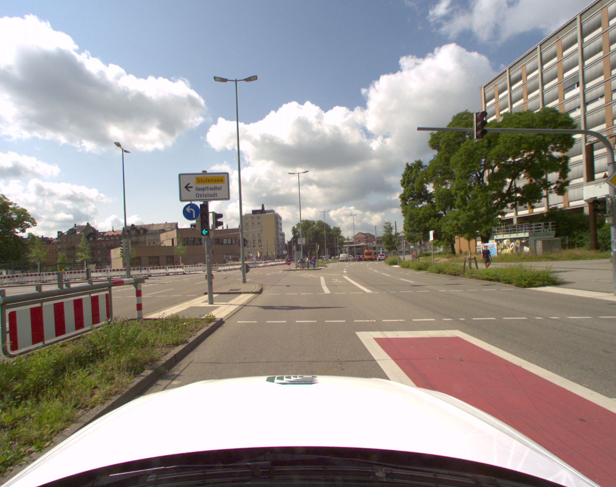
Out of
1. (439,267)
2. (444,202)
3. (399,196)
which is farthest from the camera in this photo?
(399,196)

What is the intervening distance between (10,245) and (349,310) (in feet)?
308

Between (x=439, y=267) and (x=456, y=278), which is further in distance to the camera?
(x=439, y=267)

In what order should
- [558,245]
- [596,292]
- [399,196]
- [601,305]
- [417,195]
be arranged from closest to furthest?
[601,305] < [596,292] < [558,245] < [417,195] < [399,196]

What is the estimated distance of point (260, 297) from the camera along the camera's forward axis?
12481mm

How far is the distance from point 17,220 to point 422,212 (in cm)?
8910

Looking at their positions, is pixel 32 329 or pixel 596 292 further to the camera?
pixel 596 292

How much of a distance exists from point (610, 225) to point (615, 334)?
38.4 m

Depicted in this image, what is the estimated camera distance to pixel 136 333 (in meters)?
4.18

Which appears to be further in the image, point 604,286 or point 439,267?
point 439,267

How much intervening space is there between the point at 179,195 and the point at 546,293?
1344cm

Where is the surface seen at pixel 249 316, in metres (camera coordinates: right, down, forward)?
(-1.63, 1.95, 8.26)

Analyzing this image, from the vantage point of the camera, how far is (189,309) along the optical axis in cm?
932

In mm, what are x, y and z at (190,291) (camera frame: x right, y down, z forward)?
(-6074, 2416, 15484)

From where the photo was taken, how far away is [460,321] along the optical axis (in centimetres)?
728

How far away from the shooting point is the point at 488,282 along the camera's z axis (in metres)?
16.2

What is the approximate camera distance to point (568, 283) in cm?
1375

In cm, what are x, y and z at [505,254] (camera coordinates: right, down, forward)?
(1918, 110, 3190)

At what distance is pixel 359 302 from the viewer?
10.6m

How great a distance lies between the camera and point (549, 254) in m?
28.2

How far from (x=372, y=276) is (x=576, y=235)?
94.2 feet

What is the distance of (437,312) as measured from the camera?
27.9 feet

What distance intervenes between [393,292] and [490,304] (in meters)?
4.26
